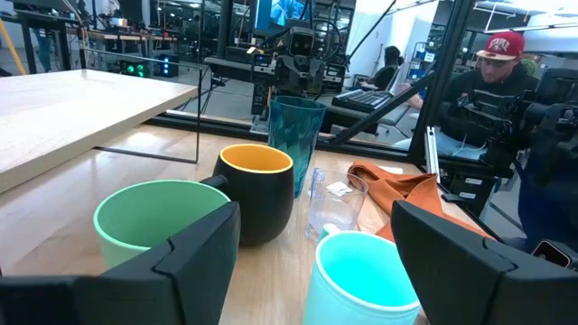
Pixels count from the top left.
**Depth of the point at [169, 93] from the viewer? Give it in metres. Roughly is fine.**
It's roughly 0.43 metres from the lens.

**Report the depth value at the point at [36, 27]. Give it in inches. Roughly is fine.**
Approximately 126 inches.

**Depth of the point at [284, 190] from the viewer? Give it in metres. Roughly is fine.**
Estimated at 0.33 metres.

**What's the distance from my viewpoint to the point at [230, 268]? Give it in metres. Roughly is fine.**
Somewhere near 0.09 metres.

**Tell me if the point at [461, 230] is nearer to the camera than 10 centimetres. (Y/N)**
Y

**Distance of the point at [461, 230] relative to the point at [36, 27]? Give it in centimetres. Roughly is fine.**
~452 centimetres

